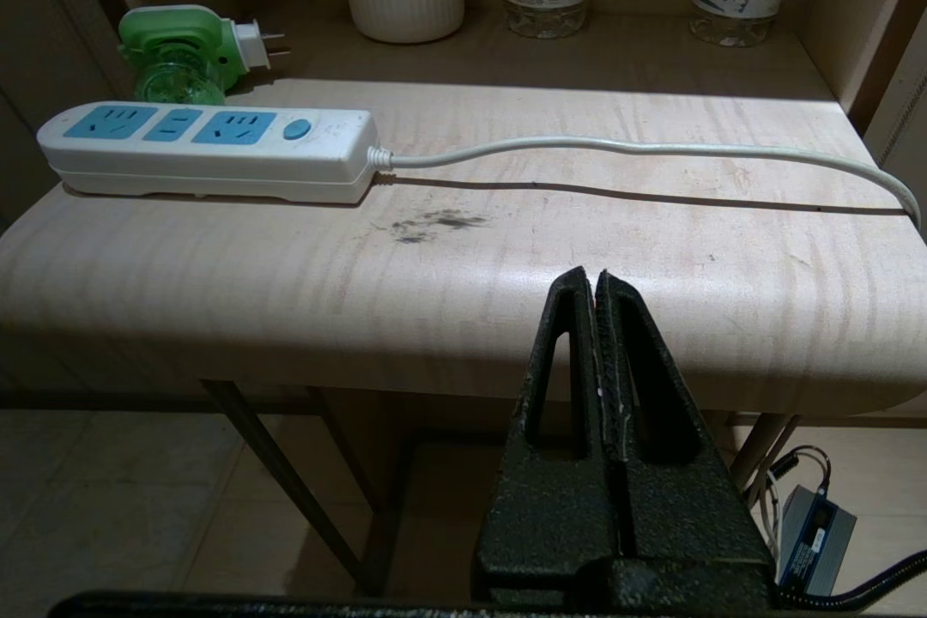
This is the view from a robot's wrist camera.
> The arm sets a ruler down so it separates the labelled bottle seen at (742,28) from the white power strip seen at (124,148). Which side of the ruler is the white power strip seen at (124,148) on in the image, left or right?
left
> From this camera angle, which side of the white power strip seen at (124,148) should you search to find the labelled bottle seen at (742,28): left or right?
right
> Towing the labelled bottle seen at (742,28) and the blue button seen at (296,130) away from the lens together, is the labelled bottle seen at (742,28) the trailing one?
no
